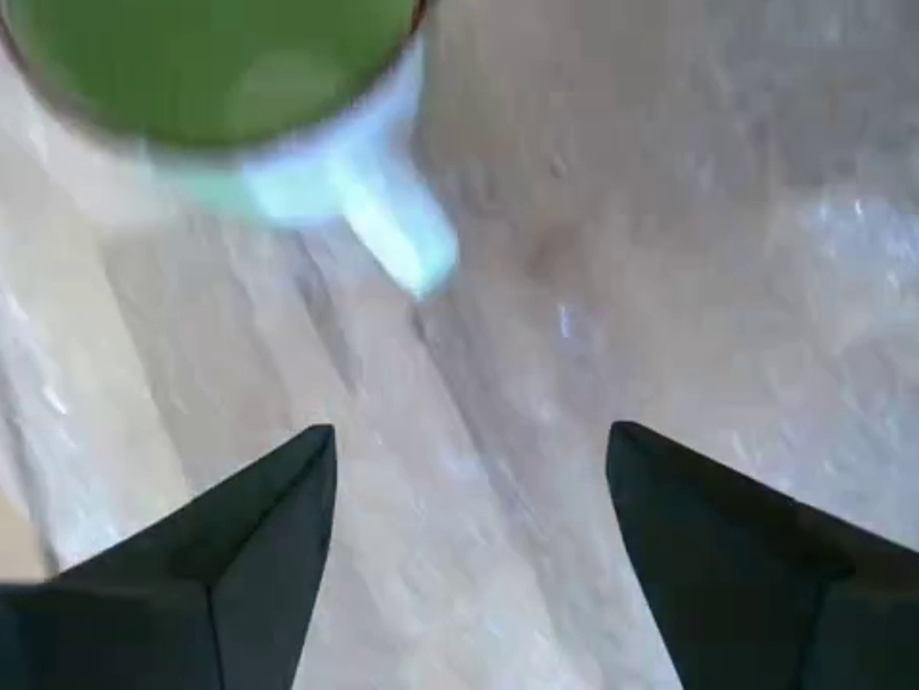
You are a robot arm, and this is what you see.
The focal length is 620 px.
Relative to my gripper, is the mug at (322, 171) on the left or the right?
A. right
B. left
B
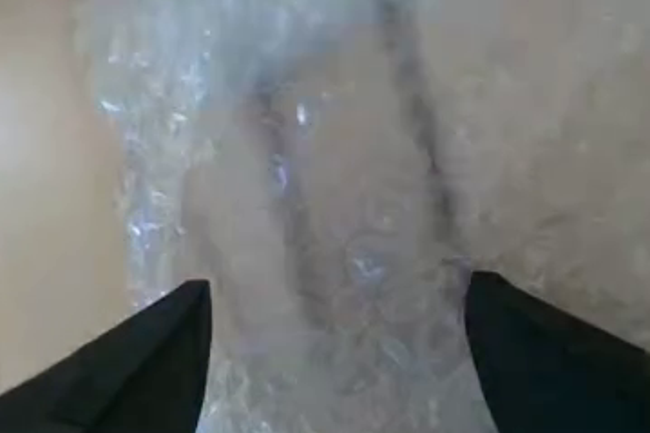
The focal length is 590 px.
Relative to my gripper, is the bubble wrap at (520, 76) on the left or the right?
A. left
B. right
B
